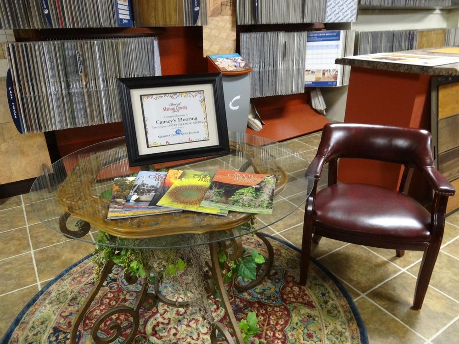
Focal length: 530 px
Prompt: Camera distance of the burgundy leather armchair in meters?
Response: 2.30 m

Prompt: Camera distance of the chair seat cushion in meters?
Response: 2.22 m

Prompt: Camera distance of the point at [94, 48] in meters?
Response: 3.17 m

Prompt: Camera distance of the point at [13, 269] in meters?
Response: 2.58 m

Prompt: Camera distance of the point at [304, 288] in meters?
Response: 2.40 m

